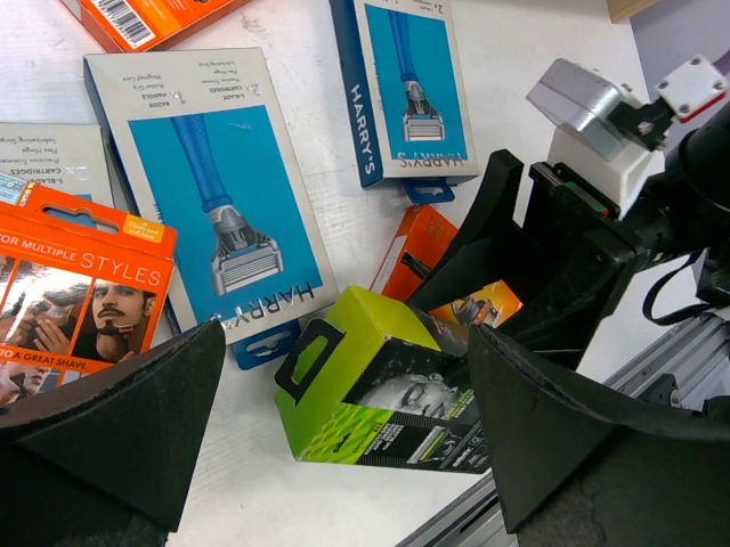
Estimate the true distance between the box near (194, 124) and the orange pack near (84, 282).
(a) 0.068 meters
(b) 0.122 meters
b
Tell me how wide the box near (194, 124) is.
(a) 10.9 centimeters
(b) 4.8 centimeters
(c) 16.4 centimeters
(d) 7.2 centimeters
a
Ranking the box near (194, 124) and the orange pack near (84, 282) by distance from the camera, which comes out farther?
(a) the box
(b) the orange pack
a
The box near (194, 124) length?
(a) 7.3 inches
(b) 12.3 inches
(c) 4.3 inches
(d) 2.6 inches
a
